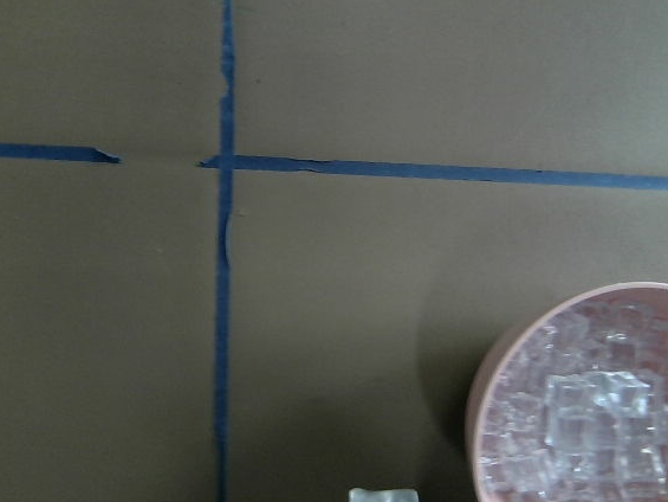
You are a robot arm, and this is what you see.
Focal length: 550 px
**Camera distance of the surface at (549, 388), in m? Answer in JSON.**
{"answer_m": 0.360}

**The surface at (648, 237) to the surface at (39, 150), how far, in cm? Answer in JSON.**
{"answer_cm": 45.2}

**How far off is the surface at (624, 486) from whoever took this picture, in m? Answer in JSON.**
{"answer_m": 0.368}

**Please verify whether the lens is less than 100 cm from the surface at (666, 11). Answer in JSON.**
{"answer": true}

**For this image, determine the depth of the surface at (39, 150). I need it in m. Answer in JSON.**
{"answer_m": 0.385}

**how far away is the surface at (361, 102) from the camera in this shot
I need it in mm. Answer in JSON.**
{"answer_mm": 399}

